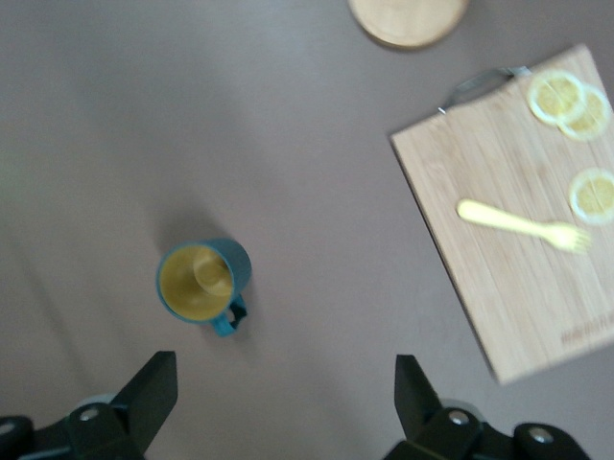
The handle at column 500, row 74 sideways from the fingers: how far?
a. left by 0.235 m b. right by 0.235 m
=> b.
Hand frame: the handle at column 500, row 74's up/down offset from the tool axis?
a. down by 0.227 m b. up by 0.227 m
=> b.
Sideways, where's the mug at column 203, row 275 compared to the fingertips?
a. left by 0.122 m b. right by 0.122 m
=> a.
